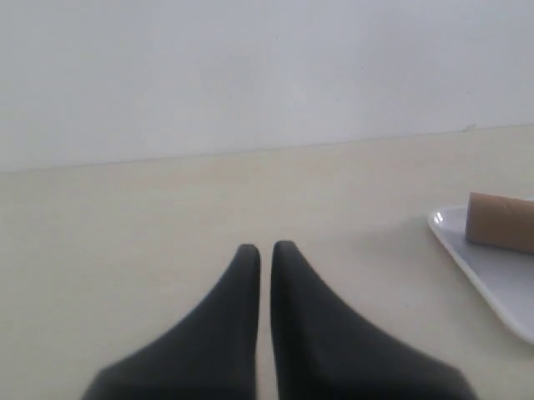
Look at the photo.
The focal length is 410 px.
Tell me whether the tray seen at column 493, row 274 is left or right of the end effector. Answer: right
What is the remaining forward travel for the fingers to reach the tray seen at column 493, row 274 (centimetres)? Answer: 23.4 centimetres
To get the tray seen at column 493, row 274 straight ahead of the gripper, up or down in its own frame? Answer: down
